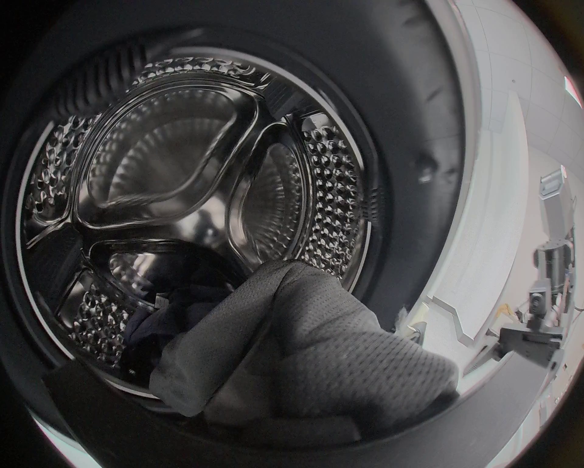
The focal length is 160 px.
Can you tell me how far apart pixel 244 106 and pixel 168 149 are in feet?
0.490

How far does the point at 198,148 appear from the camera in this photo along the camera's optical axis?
0.216 metres

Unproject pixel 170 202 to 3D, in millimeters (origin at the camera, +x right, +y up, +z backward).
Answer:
(-191, 48, -208)

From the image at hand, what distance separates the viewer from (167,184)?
0.201 metres

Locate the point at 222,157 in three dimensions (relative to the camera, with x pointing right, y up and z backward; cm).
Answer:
(-11.7, 12.6, -23.7)

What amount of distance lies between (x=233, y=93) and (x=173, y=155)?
0.148m

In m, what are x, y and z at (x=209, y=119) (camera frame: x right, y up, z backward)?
(-0.141, 0.194, -0.213)

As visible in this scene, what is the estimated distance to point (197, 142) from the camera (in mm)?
214

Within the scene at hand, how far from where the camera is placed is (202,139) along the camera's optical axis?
0.709 feet

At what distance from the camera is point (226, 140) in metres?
0.232

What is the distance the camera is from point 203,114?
205mm

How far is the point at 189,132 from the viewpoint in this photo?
20.5cm

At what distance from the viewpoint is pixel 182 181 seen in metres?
0.211

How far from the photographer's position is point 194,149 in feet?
0.701
